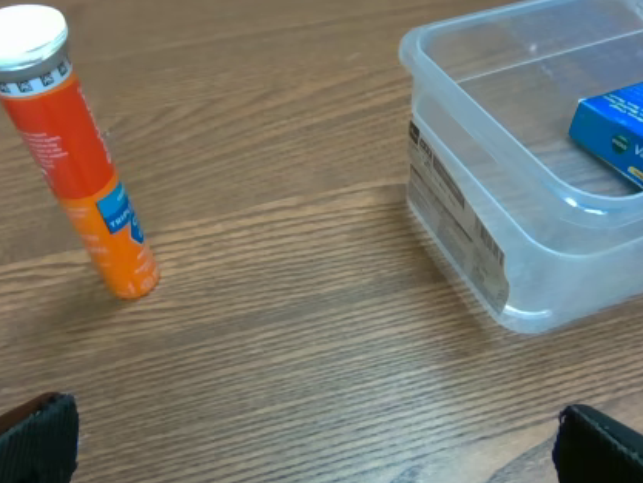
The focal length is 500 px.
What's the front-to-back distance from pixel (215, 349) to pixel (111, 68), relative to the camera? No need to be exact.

About 0.17 m.

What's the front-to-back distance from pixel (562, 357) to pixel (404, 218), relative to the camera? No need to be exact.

About 0.06 m.

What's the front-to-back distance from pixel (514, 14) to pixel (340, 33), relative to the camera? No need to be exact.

About 0.19 m.

